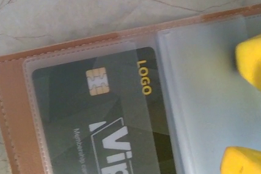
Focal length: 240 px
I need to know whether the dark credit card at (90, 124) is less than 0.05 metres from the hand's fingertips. yes
